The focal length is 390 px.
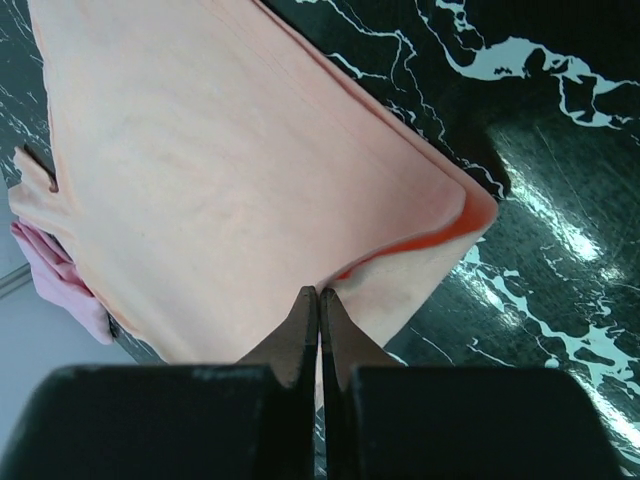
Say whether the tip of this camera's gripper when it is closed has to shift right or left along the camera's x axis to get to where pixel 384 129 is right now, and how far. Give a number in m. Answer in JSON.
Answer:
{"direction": "right", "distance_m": 0.032}

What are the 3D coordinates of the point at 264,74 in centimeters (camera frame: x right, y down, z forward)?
(-3.4, -9.6, 21.9)

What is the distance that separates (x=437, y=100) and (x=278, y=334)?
0.133 m

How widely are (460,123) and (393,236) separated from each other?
0.258ft

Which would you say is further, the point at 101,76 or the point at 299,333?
the point at 101,76

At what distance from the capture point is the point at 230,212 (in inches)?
12.52

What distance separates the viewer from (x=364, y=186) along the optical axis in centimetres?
22.4

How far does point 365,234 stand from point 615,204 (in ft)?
0.420

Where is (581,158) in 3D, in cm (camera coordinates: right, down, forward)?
(10.4, -3.5, 15.6)

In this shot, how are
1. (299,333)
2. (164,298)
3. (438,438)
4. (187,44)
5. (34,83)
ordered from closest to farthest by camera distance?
1. (438,438)
2. (299,333)
3. (187,44)
4. (34,83)
5. (164,298)

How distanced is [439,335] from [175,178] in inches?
9.81

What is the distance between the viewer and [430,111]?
180 mm

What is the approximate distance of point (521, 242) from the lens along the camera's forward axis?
7.53 inches

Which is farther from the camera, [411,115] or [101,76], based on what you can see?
[101,76]

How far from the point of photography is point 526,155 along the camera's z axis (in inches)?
6.58

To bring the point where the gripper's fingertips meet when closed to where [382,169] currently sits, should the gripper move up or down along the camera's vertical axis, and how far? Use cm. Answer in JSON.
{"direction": "up", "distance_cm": 6.0}

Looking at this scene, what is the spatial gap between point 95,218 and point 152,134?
0.250 meters

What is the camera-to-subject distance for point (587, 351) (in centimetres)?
20.5

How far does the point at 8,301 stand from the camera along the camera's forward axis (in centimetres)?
85.8

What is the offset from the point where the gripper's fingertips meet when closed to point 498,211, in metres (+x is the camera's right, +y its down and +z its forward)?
(0.086, -0.035, 0.039)

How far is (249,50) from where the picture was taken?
21.6cm

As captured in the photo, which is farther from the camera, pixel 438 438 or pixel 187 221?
pixel 187 221

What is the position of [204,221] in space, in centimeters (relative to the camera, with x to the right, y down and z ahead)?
(-10.7, -2.0, 35.1)

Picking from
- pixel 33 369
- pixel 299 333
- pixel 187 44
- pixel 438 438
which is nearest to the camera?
pixel 438 438

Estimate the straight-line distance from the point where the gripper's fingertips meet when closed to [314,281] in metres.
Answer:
0.158

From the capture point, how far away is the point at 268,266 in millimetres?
332

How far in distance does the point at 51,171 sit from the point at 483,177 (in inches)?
21.50
